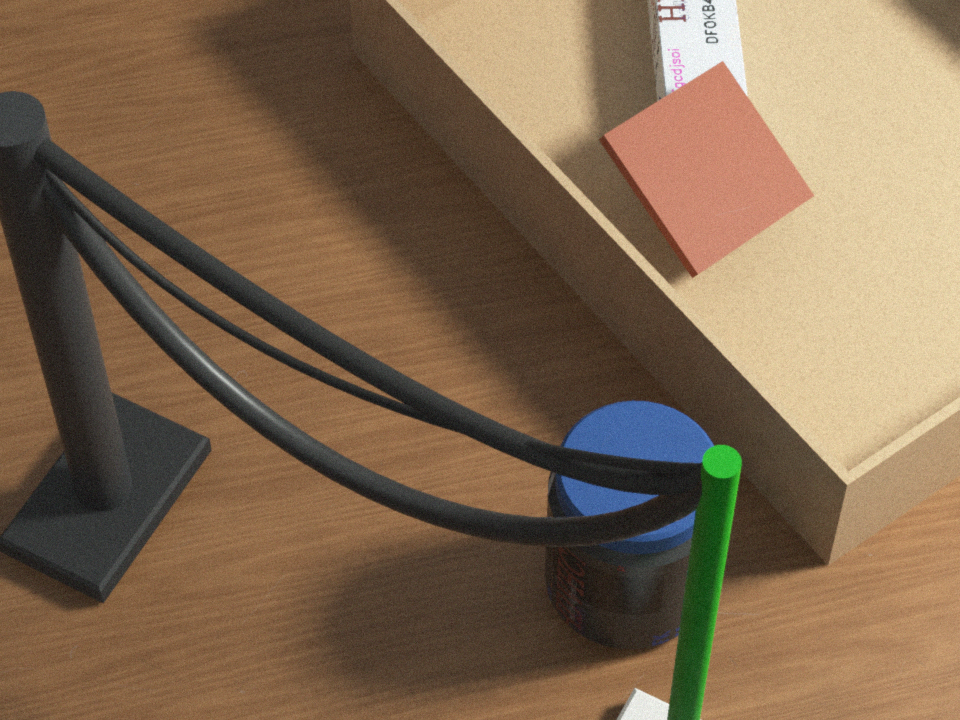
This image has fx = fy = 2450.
Relative to the camera, the tile at [706, 168] sits at a depth of 124 cm.
The point at [914, 225] lies at roughly 128 cm from the camera.
In the real scene, the point at [903, 611] and the tile at [706, 168] are separated by 25 cm, point to point.
The point at [903, 611] sits 116 cm from the camera.
The point at [383, 324] sits 125 cm from the camera.
In this image, the depth of the point at [671, 526] is roughly 107 cm.
Seen from the camera, the point at [601, 96] lies at a depth of 133 cm.
